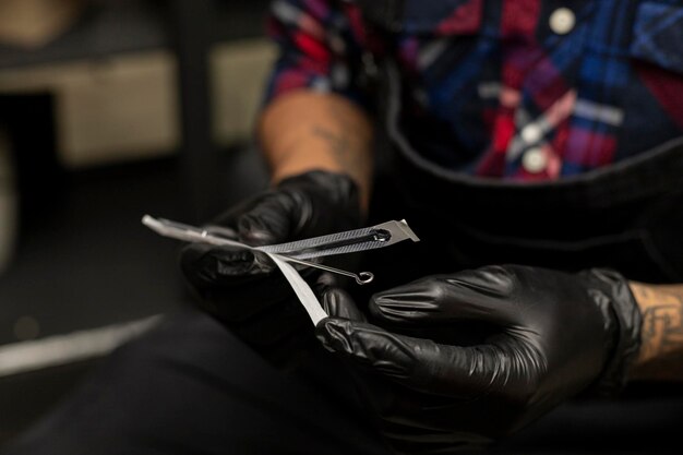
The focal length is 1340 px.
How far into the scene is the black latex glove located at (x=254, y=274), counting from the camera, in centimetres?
approximately 77.6 cm
